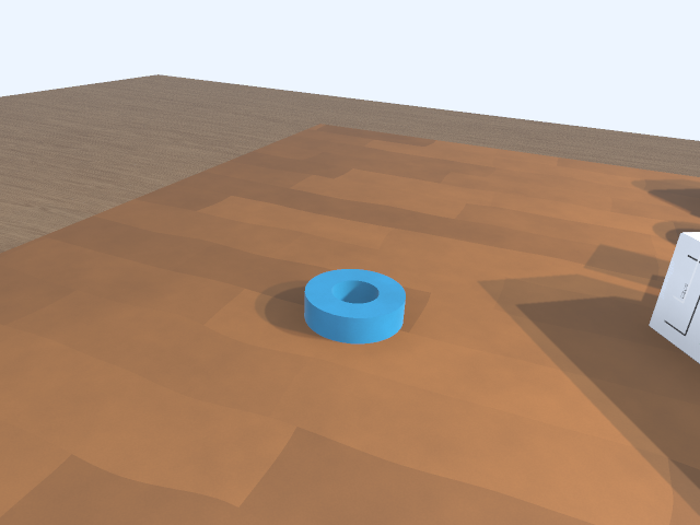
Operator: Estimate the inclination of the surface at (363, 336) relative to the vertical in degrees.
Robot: 0 deg
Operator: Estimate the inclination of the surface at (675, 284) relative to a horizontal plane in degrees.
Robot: 90 deg
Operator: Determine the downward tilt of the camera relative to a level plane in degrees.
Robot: 26 deg
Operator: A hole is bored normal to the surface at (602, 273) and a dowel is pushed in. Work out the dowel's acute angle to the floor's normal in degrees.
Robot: 0 deg
